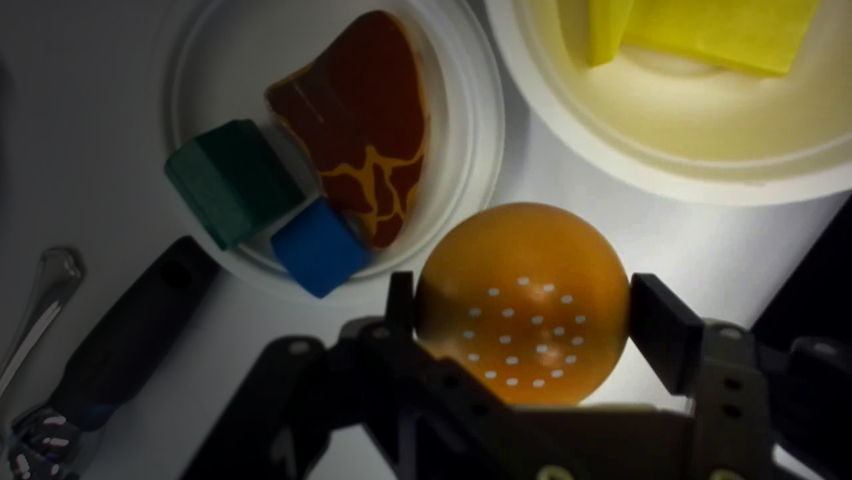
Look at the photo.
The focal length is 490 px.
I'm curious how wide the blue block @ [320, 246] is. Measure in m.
0.031 metres.
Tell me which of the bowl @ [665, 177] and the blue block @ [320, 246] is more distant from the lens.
The blue block.
